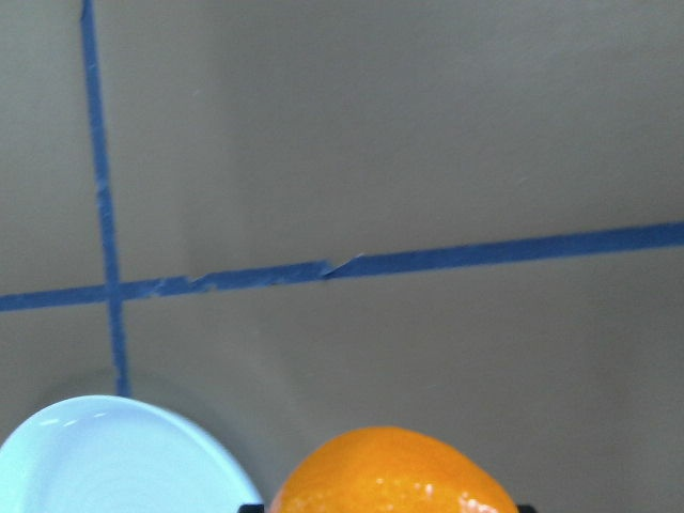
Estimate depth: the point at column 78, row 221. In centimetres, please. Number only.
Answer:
28.4
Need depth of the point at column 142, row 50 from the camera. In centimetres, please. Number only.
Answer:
27.4
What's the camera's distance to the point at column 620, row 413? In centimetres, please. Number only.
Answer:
20.4
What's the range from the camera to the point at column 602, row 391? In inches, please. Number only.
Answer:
8.1
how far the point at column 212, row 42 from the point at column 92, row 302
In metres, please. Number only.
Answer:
0.159
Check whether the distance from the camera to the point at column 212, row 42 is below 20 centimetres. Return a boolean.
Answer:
False
